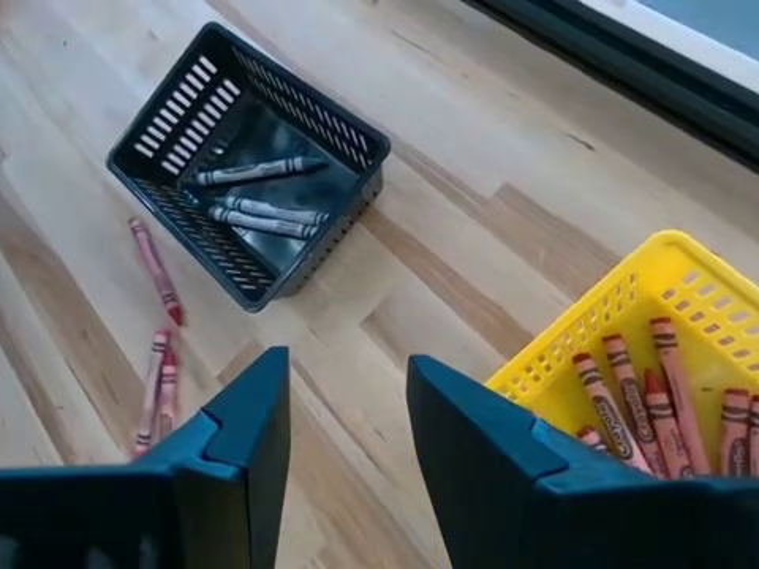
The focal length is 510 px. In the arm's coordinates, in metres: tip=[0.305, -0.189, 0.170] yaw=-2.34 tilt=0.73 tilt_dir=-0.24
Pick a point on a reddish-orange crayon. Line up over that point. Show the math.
Reddish-orange crayon: pixel (734, 451)
Spot straight below the gripper: (474, 398)
Offset right in the image ≈ 0.104 m
Offset up in the image ≈ -0.023 m
Image right, in the arm's axes = (cos(yaw), sin(yaw)) = (cos(-2.34), sin(-2.34)) = (-0.696, -0.718)
Image up, in the arm's axes = (-sin(yaw), cos(yaw)) = (0.718, -0.696)
Move = offset right × image right + offset up × image up = 0.104 × (-0.696, -0.718) + (-0.023) × (0.718, -0.696) = (-0.089, -0.059) m
Goal = tip + move = (0.305, -0.189) + (-0.089, -0.059) = (0.216, -0.248) m
Distance to move = √((-0.089)² + (-0.059)²) = 0.107 m
Lined up already (within 0.02 m)? 0.107 ≥ 0.02, so no
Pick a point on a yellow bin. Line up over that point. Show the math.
Yellow bin: pixel (743, 339)
Spot straight below the gripper: (474, 398)
Offset right in the image ≈ 0.110 m
Offset up in the image ≈ 0.022 m
Image right, in the arm's axes = (cos(yaw), sin(yaw)) = (cos(-2.34), sin(-2.34)) = (-0.696, -0.718)
Image up, in the arm's axes = (-sin(yaw), cos(yaw)) = (0.718, -0.696)
Move = offset right × image right + offset up × image up = 0.110 × (-0.696, -0.718) + 0.022 × (0.718, -0.696) = (-0.061, -0.094) m
Goal = tip + move = (0.305, -0.189) + (-0.061, -0.094) = (0.244, -0.283) m
Distance to move = √((-0.061)² + (-0.094)²) = 0.112 m
Lined up already (within 0.02 m)? 0.112 ≥ 0.02, so no
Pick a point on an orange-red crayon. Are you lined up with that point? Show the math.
Orange-red crayon: pixel (625, 444)
Spot straight below the gripper: (474, 398)
Offset right in the image ≈ 0.065 m
Offset up in the image ≈ -0.021 m
Image right, in the arm's axes = (cos(yaw), sin(yaw)) = (cos(-2.34), sin(-2.34)) = (-0.696, -0.718)
Image up, in the arm's axes = (-sin(yaw), cos(yaw)) = (0.718, -0.696)
Move = offset right × image right + offset up × image up = 0.065 × (-0.696, -0.718) + (-0.021) × (0.718, -0.696) = (-0.060, -0.032) m
Goal = tip + move = (0.305, -0.189) + (-0.060, -0.032) = (0.245, -0.221) m
Distance to move = √((-0.060)² + (-0.032)²) = 0.068 m
Lined up (within 0.02 m)? 0.068 ≥ 0.02, so no
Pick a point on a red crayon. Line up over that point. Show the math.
Red crayon: pixel (143, 239)
Spot straight below the gripper: (474, 398)
Offset right in the image ≈ -0.224 m
Offset up in the image ≈ 0.116 m
Image right, in the arm's axes = (cos(yaw), sin(yaw)) = (cos(-2.34), sin(-2.34)) = (-0.696, -0.718)
Image up, in the arm's axes = (-sin(yaw), cos(yaw)) = (0.718, -0.696)
Move = offset right × image right + offset up × image up = -0.224 × (-0.696, -0.718) + 0.116 × (0.718, -0.696) = (0.239, 0.080) m
Goal = tip + move = (0.305, -0.189) + (0.239, 0.080) = (0.544, -0.109) m
Distance to move = √(0.239² + 0.080²) = 0.252 m
Lined up already (within 0.02 m)? 0.252 ≥ 0.02, so no
